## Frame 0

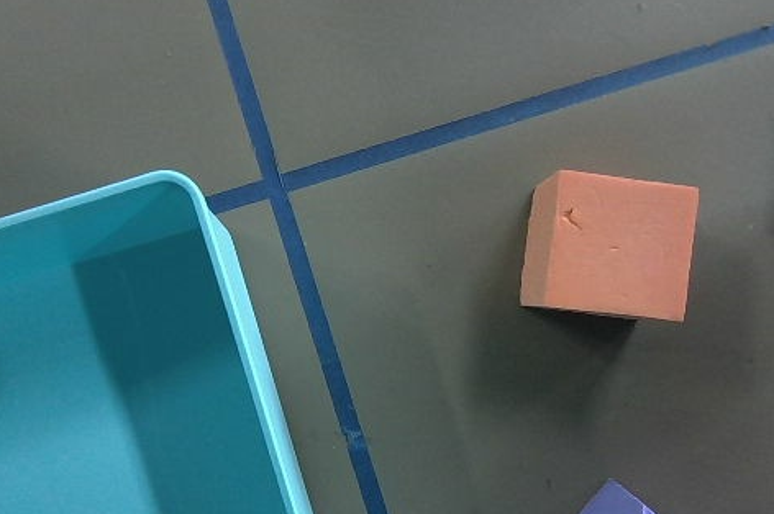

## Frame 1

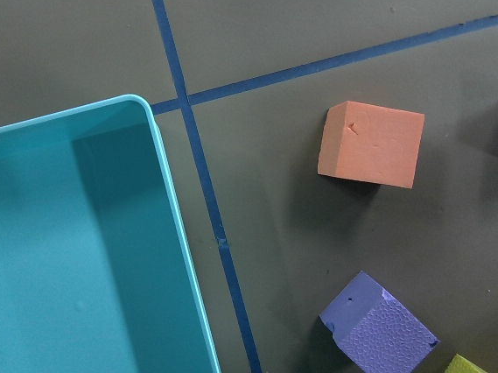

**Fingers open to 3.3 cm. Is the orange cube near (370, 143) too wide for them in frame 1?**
yep

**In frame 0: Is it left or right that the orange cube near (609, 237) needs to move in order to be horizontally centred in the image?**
left

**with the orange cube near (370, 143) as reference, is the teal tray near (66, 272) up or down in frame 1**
down

